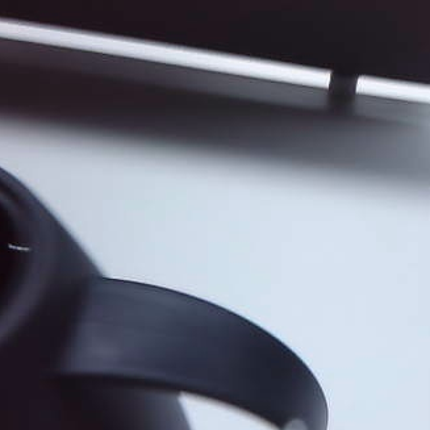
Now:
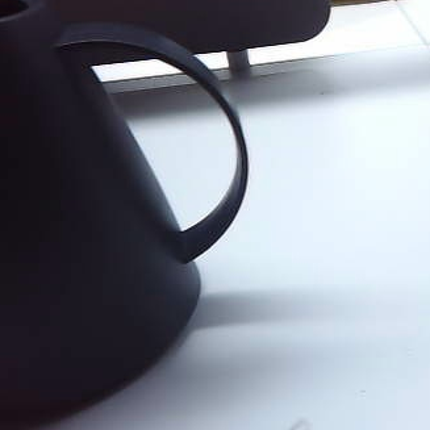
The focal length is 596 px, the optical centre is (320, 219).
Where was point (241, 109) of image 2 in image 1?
[330, 174]
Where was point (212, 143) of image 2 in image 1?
[282, 229]
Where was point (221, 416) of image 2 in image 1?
out of view
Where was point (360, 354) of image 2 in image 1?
out of view
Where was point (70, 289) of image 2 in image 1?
out of view
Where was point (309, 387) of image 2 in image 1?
out of view
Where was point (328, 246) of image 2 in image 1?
out of view
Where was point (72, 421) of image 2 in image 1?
out of view
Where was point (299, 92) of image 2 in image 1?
[407, 166]
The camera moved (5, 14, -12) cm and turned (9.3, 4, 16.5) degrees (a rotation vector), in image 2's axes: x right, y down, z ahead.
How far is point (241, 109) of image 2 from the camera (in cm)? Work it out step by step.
In image 1: (330, 174)
Lens distortion: small
Without the rotation = (330, 174) rotated by (-9.3, -4, -16.5) degrees = (289, 275)
Disparity in y = 275 − 109 = 166 px
Pixels from centre = 275 − 219 = 56 px
Depth = (focal length × move down − pixels from centre × move ahead) / disparity = (596 × 14 − 56 × (-12)) / 166 = (8344 − (-672)) / 166 = 9016 / 166 = 54.3 cm
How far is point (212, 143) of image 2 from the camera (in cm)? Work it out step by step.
In image 1: (282, 229)
Lens distortion: small
Without the rotation = (282, 229) rotated by (-9.3, -4, -16.5) degrees = (258, 343)
Disparity in y = 343 − 143 = 200 px
Pixels from centre = 343 − 219 = 124 px
Depth = (focal length × move down − pixels from centre × move ahead) / disparity = (596 × 14 − 124 × (-12)) / 200 = (8344 − (-1488)) / 200 = 9832 / 200 = 49.2 cm
